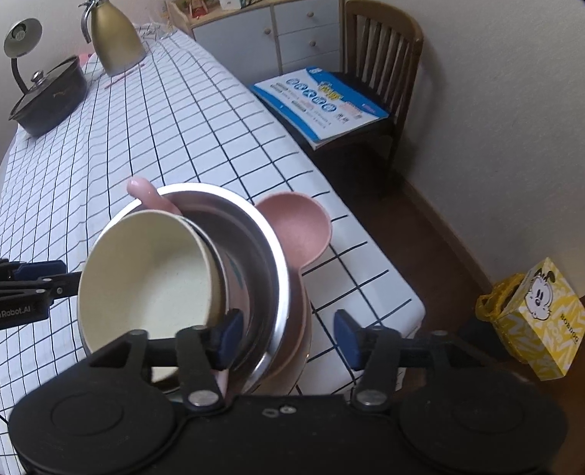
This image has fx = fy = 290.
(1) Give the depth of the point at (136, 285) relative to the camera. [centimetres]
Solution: 15 cm
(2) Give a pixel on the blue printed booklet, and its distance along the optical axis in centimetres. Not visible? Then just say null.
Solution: (321, 103), 86 cm
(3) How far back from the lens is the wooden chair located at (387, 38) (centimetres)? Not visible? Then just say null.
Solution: 75 cm
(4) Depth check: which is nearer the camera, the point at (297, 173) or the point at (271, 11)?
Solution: The point at (297, 173)
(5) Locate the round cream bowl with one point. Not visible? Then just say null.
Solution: (149, 279)
